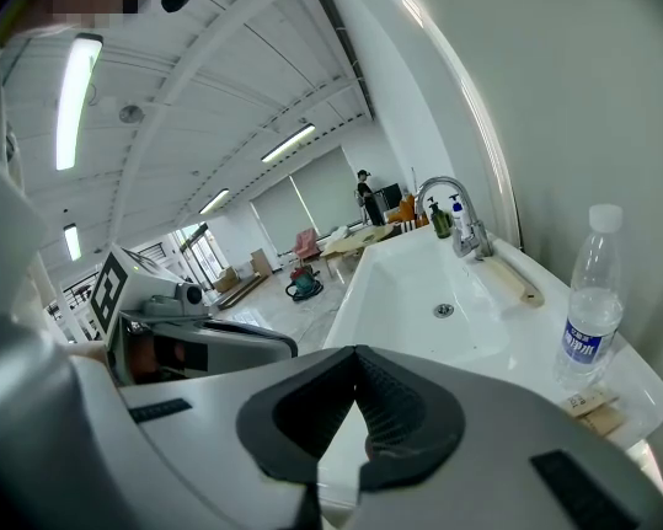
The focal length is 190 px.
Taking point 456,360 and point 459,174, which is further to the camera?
point 459,174

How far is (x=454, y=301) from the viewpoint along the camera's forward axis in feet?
1.724

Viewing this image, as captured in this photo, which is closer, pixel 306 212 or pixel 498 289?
pixel 498 289

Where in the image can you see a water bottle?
(593,306)

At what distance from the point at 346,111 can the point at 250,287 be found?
200.87 inches

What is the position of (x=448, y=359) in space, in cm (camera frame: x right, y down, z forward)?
(27.6, 23.3, 36.9)

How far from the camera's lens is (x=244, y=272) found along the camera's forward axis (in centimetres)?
590.9

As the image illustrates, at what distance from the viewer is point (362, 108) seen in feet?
11.347

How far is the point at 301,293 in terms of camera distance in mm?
3223

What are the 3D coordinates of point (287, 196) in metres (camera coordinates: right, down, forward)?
(-1.289, -1.953, 5.127)

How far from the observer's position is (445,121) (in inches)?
19.75

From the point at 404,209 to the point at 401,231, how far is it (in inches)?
27.55

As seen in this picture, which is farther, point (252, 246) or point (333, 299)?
point (252, 246)

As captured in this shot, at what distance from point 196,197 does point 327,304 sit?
167.84 inches

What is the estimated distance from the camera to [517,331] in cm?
21.9

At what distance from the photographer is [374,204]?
4067mm

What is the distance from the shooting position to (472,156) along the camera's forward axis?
52.3 centimetres

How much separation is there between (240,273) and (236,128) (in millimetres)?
4463
